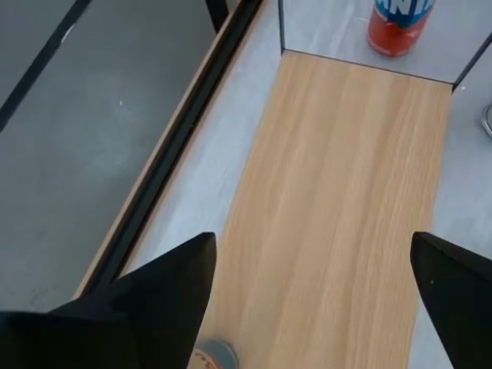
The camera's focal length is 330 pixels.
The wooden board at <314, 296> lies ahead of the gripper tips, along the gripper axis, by sixteen centimetres.
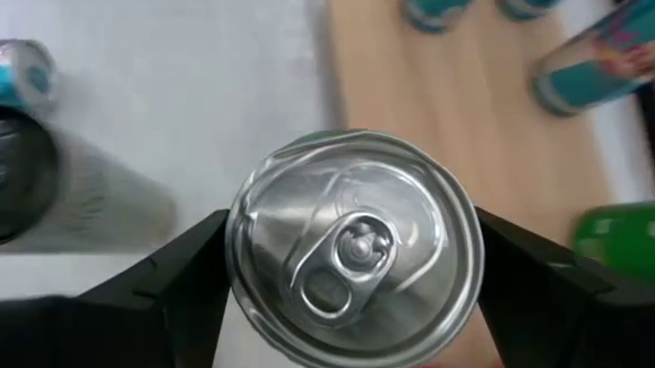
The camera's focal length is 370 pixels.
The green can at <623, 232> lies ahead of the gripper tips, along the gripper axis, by ten centimetres.
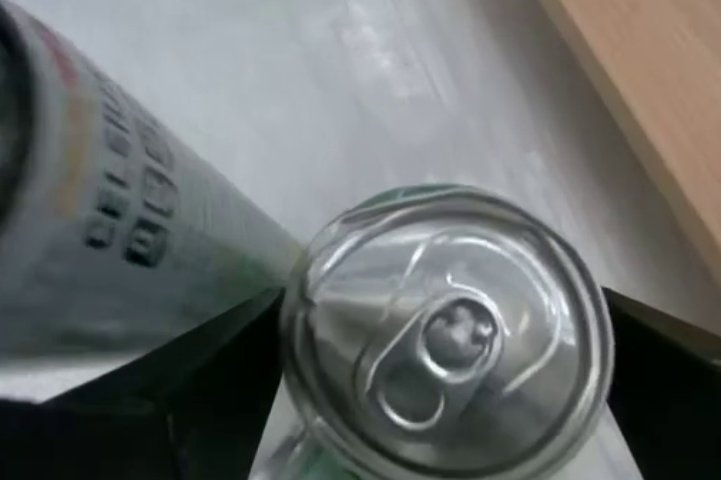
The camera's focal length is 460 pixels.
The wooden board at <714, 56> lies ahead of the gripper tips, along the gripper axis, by nine centimetres.
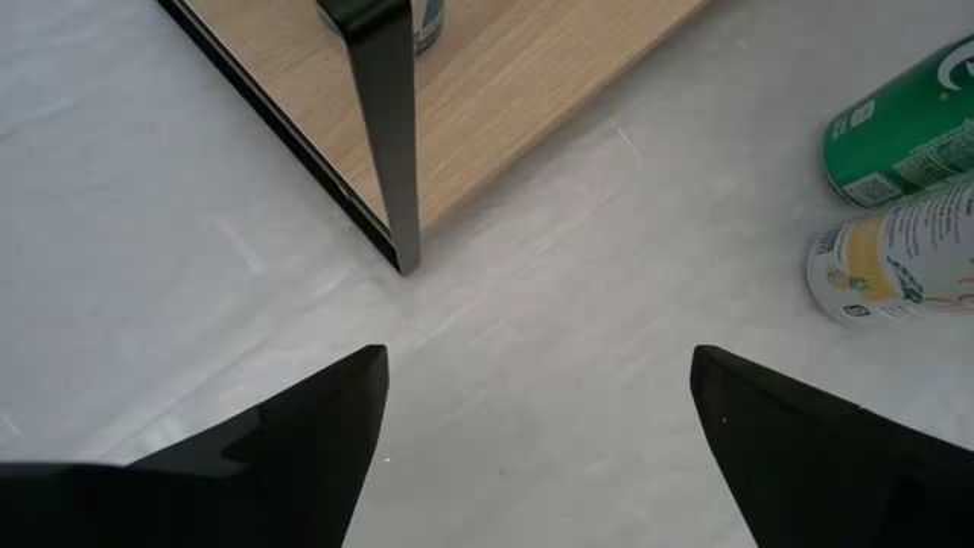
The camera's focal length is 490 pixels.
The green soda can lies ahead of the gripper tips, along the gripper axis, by fifteen centimetres.
